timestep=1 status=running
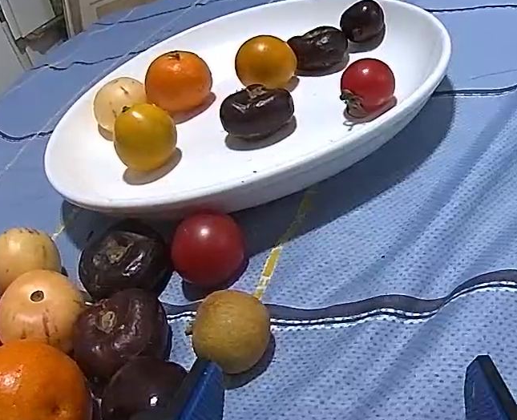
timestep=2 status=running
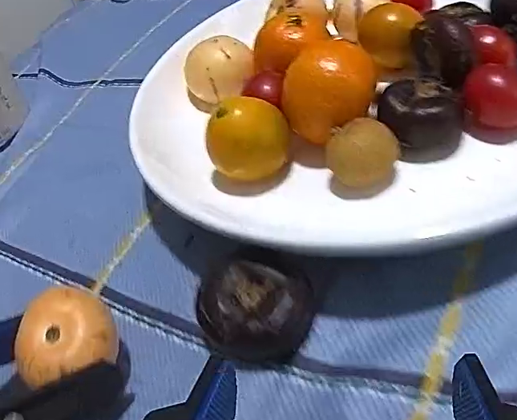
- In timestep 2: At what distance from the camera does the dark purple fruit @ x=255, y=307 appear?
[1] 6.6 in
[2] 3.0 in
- 1
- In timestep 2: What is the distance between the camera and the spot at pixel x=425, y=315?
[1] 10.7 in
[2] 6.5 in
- 2
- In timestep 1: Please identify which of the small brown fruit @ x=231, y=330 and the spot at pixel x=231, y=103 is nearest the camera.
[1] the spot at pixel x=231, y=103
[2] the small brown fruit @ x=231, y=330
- 2
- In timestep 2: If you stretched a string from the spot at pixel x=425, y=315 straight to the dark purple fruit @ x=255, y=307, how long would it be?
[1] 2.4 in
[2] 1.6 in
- 1
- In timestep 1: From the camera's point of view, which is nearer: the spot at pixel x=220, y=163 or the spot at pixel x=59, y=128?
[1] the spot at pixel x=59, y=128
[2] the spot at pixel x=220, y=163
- 2
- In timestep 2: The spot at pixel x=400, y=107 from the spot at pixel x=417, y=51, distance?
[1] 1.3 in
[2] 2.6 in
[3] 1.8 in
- 3
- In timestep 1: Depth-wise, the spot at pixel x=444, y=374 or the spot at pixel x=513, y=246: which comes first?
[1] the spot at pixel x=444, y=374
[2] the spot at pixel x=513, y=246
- 1
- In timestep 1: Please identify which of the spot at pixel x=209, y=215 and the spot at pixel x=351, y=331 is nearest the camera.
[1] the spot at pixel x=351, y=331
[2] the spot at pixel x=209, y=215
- 1
